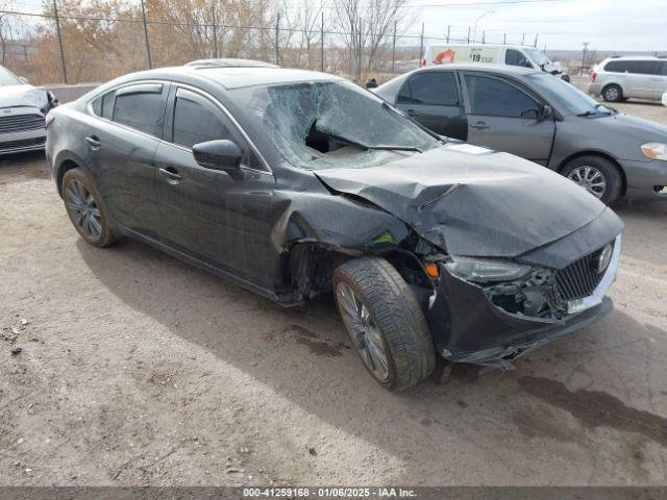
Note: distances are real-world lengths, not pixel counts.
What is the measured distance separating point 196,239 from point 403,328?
5.93ft

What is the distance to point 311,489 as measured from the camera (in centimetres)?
234

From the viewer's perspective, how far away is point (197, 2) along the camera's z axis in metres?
19.2

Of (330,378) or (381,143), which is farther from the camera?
(381,143)

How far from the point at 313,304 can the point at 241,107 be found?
1490 millimetres

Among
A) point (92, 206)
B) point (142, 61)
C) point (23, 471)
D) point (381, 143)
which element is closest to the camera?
point (23, 471)

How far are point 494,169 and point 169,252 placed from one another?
98.2 inches

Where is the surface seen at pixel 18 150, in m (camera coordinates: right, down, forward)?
(-4.91, -1.55, 8.11)

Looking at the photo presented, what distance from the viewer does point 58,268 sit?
14.8ft

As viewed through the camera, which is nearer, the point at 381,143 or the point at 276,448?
the point at 276,448

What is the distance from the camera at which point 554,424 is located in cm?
269

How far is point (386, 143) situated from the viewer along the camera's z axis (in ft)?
12.4

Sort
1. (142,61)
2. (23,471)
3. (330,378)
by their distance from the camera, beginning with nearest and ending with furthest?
(23,471), (330,378), (142,61)

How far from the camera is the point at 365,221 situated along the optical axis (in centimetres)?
283

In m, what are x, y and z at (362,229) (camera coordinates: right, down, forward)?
(0.16, -0.11, 2.82)

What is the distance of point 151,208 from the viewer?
401 cm

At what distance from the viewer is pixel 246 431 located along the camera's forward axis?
105 inches

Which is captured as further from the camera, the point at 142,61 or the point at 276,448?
the point at 142,61

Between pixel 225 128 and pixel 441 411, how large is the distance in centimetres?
222

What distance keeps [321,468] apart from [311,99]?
8.30 feet

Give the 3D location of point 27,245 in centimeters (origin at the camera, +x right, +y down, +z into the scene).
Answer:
(-293, -4, 499)

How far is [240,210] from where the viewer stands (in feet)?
11.0

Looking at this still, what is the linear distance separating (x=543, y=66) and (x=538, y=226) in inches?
641
